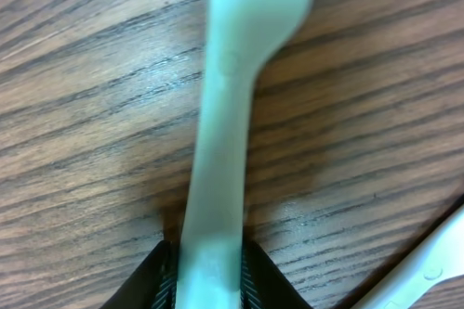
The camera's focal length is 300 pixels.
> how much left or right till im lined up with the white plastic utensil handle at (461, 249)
right: 7.6 centimetres
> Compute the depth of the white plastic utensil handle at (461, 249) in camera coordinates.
8.7 centimetres
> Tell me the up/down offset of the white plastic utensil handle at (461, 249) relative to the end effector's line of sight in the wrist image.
up: 0.8 centimetres
